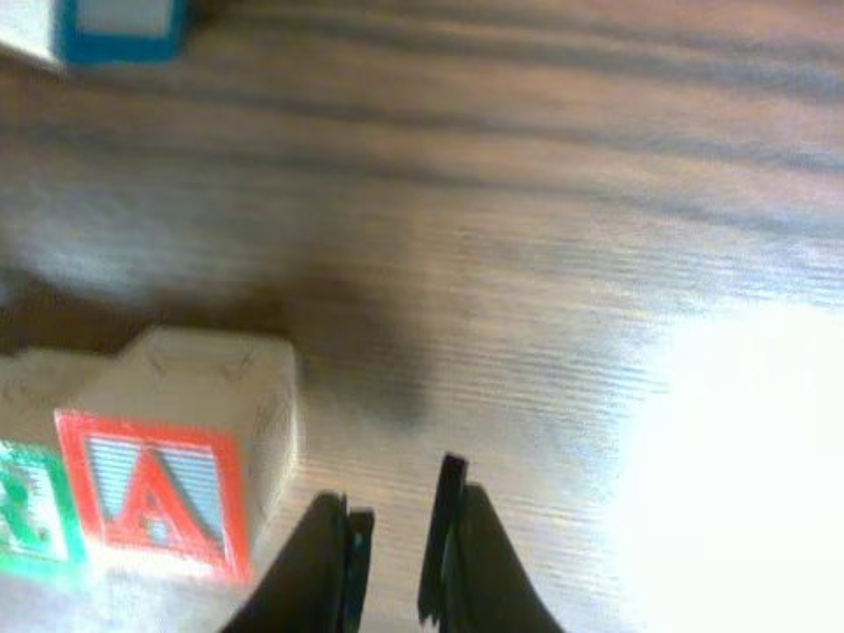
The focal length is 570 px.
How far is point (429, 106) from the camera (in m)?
0.088
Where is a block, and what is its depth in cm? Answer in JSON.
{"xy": [180, 424], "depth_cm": 8.5}
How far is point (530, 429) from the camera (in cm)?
10.6
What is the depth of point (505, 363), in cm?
10.2
